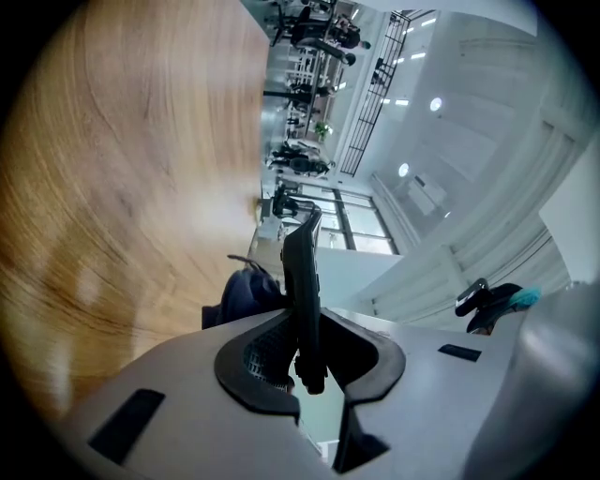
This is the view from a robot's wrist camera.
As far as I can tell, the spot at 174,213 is 0.20 m from the camera.
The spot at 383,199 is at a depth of 5.41 m.
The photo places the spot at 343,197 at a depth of 5.55 m.
